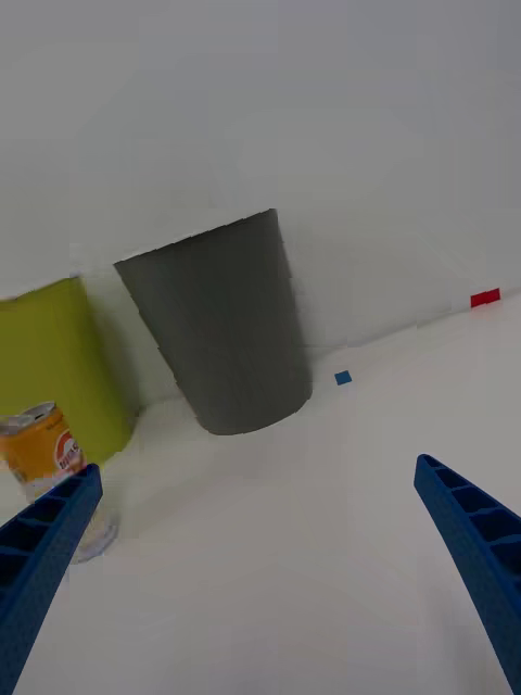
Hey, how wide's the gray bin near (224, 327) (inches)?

6.5in

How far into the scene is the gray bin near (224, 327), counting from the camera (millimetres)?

That's 446mm.

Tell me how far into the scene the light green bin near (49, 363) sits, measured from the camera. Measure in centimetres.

Approximately 48.3cm.

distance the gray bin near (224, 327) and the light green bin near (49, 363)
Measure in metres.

My estimate is 0.210m.

